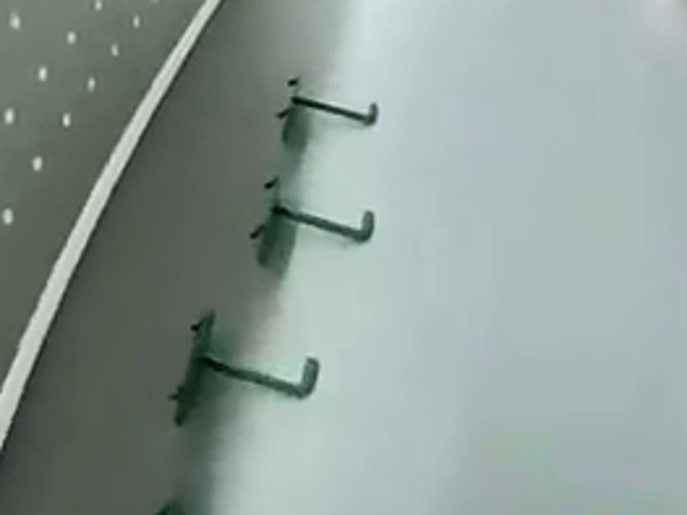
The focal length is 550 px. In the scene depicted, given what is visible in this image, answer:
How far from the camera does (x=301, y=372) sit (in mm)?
192

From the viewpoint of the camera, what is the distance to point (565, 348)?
0.196 m

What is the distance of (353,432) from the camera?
0.180 metres

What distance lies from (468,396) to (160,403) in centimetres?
11.0

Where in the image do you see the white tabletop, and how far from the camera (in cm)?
(536, 283), 21.2 cm

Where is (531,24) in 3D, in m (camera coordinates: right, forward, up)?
(0.124, 0.324, 0.152)

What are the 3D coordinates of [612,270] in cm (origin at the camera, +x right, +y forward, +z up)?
(11.5, 21.6, -0.3)

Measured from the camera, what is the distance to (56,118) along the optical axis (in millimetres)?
197

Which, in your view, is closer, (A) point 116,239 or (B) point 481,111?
(A) point 116,239

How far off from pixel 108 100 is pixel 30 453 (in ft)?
0.527

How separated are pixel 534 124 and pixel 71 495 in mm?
266

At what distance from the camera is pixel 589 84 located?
0.288m

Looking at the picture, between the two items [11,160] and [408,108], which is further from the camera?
[408,108]

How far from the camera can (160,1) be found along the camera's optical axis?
0.269 meters

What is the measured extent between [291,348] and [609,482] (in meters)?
0.126

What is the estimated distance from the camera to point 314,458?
0.174 m

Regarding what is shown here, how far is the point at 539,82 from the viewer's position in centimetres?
28.7

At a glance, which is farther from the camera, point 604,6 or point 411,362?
point 604,6
